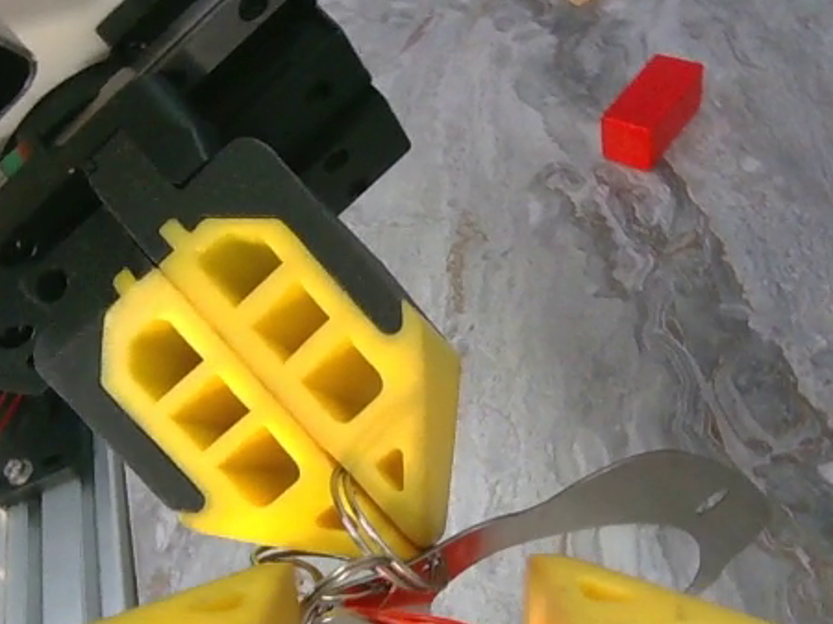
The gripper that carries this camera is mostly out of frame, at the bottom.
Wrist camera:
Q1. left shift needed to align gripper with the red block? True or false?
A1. False

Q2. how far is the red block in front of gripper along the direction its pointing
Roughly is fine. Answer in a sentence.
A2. That'd be 0.32 metres.

